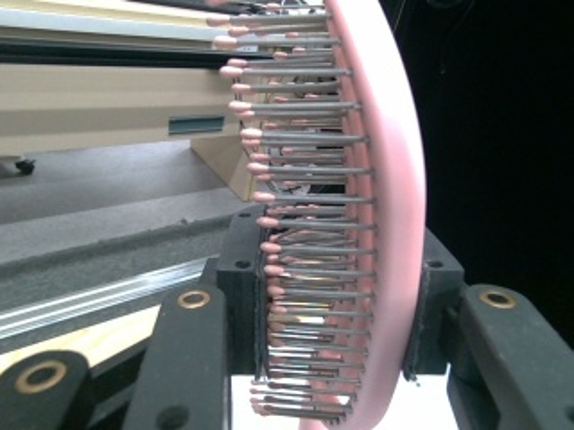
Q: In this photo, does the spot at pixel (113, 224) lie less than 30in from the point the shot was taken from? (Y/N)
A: N
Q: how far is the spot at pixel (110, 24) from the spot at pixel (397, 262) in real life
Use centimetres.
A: 118.0cm
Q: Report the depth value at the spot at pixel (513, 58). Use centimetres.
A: 106.9cm
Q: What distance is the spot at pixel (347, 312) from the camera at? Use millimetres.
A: 83mm
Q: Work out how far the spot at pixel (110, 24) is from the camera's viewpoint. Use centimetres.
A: 101.6cm
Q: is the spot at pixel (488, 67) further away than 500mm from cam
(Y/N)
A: Y
